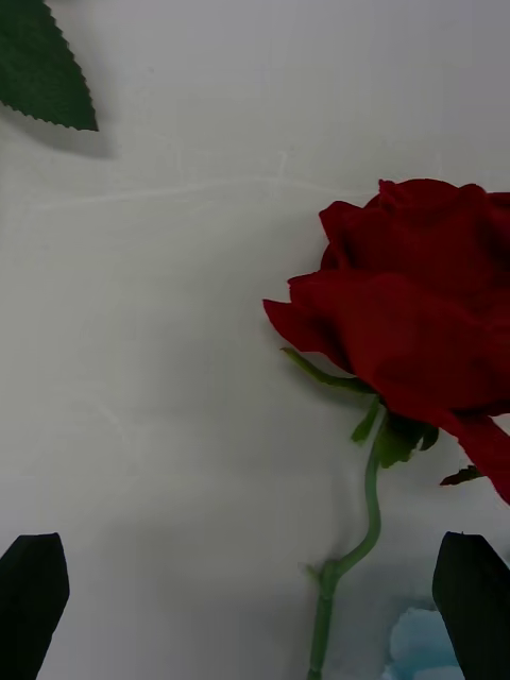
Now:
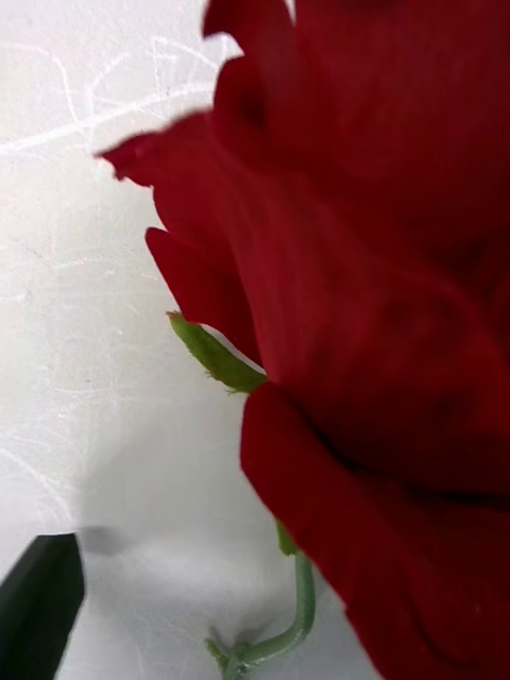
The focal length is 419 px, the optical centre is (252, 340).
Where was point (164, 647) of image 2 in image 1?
[188, 554]
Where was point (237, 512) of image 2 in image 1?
[256, 453]
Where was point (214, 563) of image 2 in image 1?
[234, 490]
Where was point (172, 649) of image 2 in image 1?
[194, 555]
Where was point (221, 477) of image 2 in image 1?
[248, 428]
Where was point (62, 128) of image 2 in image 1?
[177, 187]
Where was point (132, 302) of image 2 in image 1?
[206, 304]
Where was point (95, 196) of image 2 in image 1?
[192, 233]
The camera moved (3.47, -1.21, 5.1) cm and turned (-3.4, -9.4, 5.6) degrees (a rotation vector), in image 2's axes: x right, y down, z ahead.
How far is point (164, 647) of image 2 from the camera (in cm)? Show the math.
Match in image 1: (188, 554)
Lens distortion: too large to triangulate
Estimated depth ≈ 11.5 cm
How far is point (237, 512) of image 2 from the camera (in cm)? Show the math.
Match in image 1: (256, 453)
Lens distortion: small
Corrected for the turn = (256, 453) rotated by (3.4, 9.4, -5.6) degrees = (335, 424)
Shift in x = 335 - 237 = 98 px
Pixels from centre = 335 - 252 = 83 px
Depth = (focal length * move right - pixels from centre * move ahead) / shift = (419 * 3.47 - 83 * 5.1) / 98 = (1453.93 - 423.3) / 98 = 1030.63 / 98 = 10.5 cm
